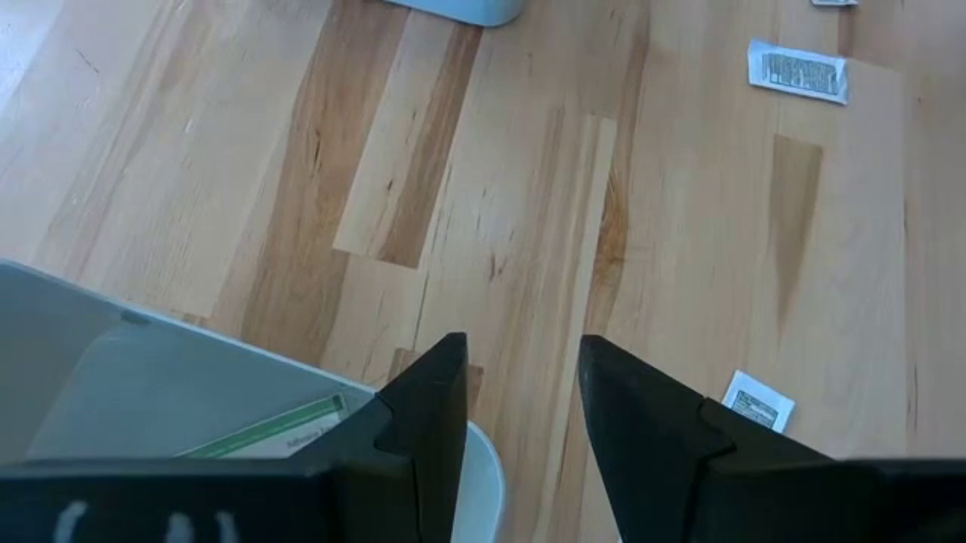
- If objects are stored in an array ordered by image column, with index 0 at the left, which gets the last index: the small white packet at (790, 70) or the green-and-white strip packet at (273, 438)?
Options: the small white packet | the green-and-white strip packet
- the small white packet
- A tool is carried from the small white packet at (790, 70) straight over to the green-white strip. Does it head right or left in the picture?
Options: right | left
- left
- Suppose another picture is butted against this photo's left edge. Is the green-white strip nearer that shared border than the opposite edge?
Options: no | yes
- yes
